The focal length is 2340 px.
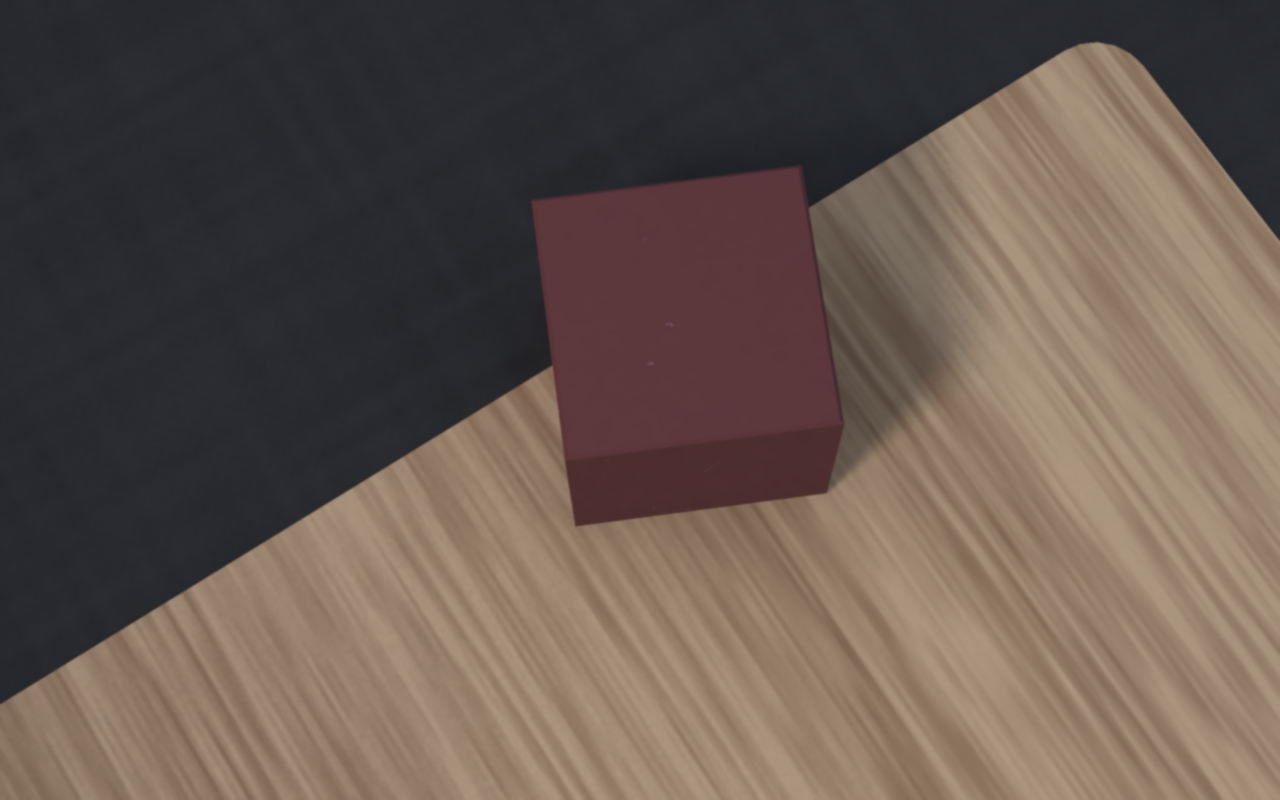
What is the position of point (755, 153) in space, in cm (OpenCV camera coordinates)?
(2.0, -4.2, 39.5)

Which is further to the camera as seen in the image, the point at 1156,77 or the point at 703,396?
the point at 1156,77

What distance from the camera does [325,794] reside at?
364 mm

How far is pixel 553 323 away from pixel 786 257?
3.6 cm

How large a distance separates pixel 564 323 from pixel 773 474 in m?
0.043

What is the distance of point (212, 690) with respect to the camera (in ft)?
1.211

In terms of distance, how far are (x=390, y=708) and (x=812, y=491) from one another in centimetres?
7.5

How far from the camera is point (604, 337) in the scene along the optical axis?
34.2cm

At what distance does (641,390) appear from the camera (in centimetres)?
34.0

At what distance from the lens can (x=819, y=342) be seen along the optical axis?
0.342m

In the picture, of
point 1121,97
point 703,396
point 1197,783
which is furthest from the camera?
point 1121,97

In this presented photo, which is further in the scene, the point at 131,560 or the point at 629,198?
the point at 131,560

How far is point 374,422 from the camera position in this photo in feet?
1.254

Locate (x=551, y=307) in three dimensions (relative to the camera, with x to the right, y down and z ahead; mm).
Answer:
(-13, -14, 344)

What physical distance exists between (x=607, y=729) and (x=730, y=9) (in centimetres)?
12.6

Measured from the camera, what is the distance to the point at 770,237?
347mm

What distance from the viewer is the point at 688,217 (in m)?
0.348

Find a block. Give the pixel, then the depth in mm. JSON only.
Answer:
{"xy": [688, 345], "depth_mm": 342}
